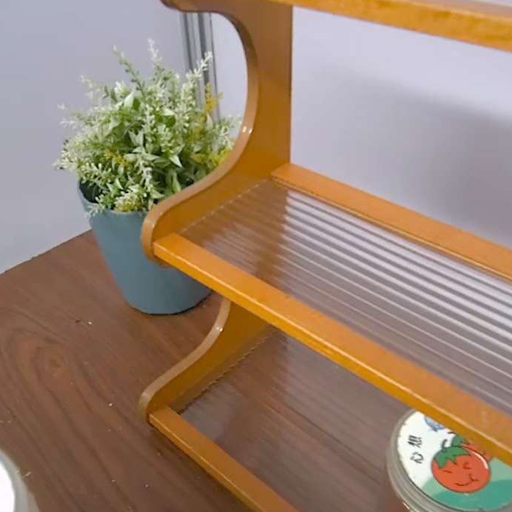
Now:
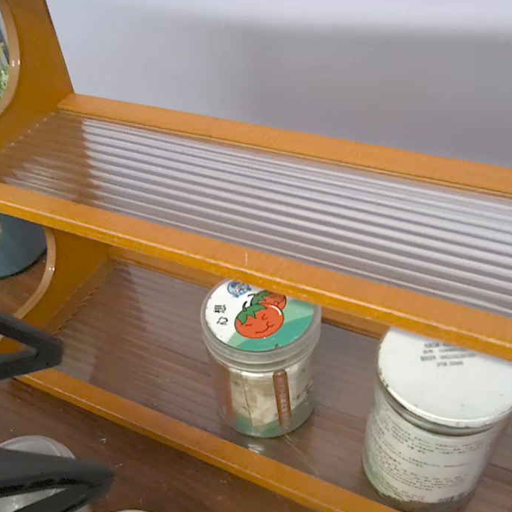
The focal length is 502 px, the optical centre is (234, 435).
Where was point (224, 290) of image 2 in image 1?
[421, 419]
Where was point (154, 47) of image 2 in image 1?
[367, 118]
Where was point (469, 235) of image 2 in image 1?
out of view
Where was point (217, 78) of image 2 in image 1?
[429, 162]
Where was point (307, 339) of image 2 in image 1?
out of view
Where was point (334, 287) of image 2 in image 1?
out of view
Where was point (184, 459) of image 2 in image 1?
out of view
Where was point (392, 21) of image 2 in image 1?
out of view
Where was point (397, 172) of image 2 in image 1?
out of view
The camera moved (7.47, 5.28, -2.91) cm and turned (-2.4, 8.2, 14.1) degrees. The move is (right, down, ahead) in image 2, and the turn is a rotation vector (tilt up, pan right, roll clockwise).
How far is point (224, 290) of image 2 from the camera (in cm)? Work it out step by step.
Match in image 1: (421, 419)
Lens distortion: small, but non-square pixels can throw off triangulation
Estimated depth ≈ 37.4 cm
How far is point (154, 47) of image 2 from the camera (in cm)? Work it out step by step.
Match in image 1: (367, 118)
Lens distortion: small, but non-square pixels can throw off triangulation
Estimated depth ≈ 58.1 cm
